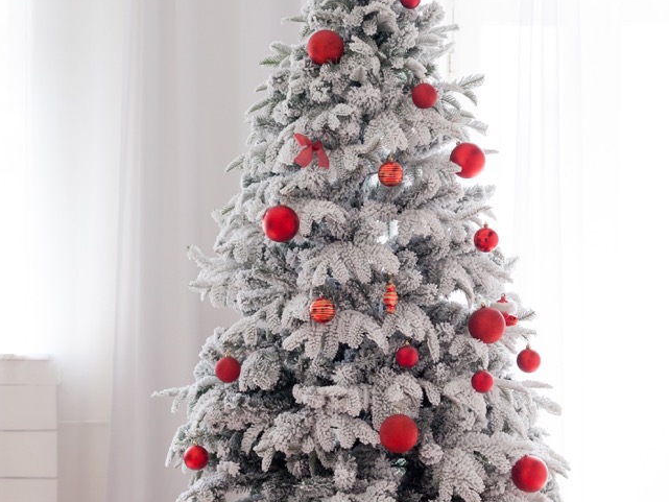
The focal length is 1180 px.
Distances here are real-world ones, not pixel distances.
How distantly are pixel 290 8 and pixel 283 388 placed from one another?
129 cm

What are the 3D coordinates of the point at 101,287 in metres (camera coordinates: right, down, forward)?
(-0.72, 0.11, 3.69)

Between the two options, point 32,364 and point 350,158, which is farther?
point 32,364

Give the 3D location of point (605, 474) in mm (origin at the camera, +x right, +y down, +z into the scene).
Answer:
(841, 691, 3617)

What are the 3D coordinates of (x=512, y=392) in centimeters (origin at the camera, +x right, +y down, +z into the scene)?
(44, 35, 290)

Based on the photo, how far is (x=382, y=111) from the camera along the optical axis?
279 cm

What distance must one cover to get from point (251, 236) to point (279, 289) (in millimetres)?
147

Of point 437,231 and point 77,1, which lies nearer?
point 437,231

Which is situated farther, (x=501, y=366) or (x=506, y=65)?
(x=506, y=65)

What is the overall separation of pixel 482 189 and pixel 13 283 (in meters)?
1.54

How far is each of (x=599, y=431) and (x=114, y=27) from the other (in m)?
1.95

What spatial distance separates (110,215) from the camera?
3.69 metres

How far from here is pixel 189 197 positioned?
357 cm

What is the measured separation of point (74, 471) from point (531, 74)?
1848 mm

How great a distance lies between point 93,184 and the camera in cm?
370

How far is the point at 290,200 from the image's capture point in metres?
2.78

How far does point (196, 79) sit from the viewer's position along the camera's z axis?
359 centimetres

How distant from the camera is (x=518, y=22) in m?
3.59

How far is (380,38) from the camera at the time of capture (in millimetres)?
2856

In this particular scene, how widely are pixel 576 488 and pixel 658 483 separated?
10.5 inches

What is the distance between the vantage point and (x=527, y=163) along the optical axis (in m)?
3.54
